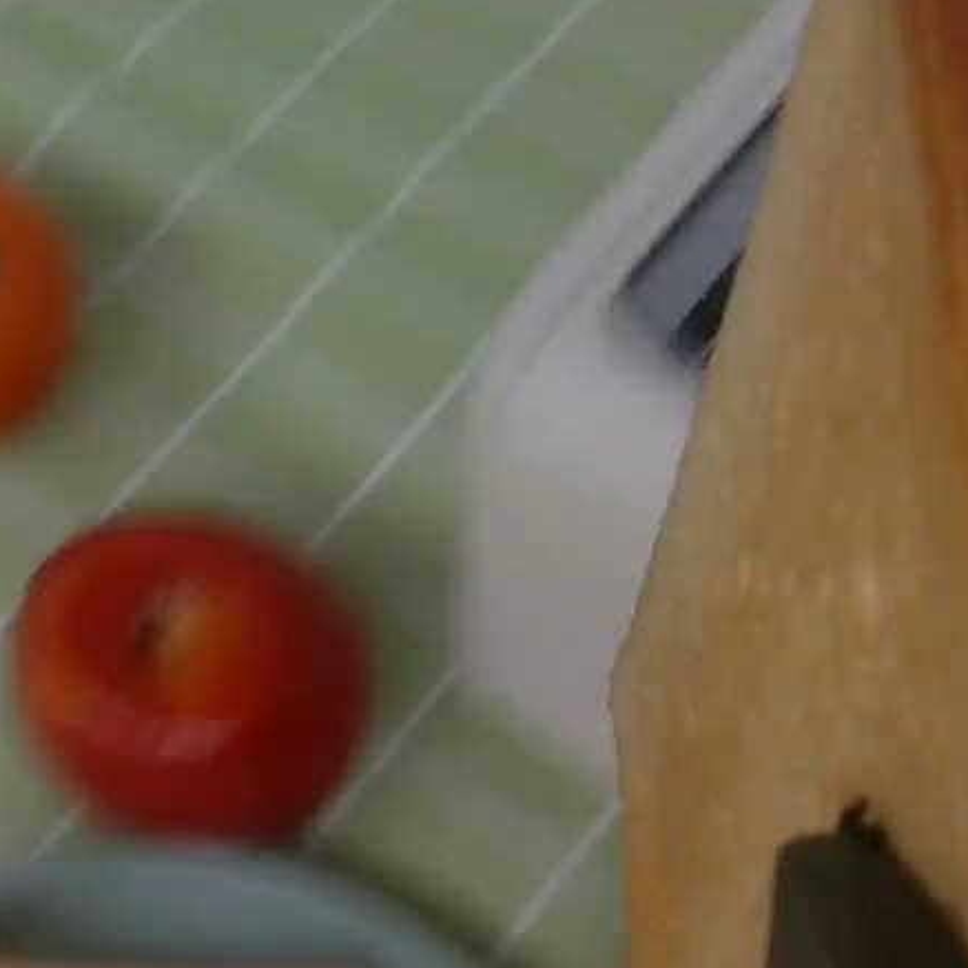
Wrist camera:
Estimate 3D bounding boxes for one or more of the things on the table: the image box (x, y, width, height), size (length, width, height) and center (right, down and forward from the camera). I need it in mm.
1. red apple: [11, 514, 359, 326]; [71, 57, 77]; [-58, 51, 427] mm

